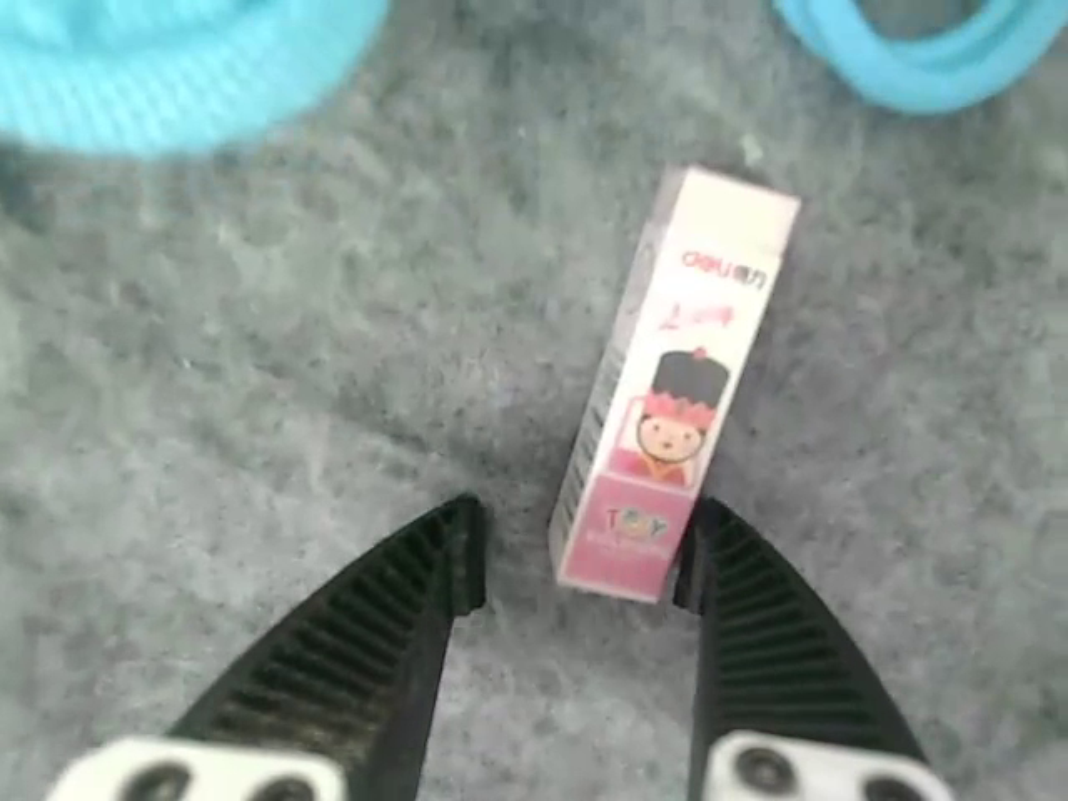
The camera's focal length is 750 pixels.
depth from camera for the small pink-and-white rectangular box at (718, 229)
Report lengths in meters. approx. 0.096 meters
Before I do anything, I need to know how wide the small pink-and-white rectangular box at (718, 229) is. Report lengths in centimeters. approx. 1.9 centimeters
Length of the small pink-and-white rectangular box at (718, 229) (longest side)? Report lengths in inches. approx. 2.3 inches
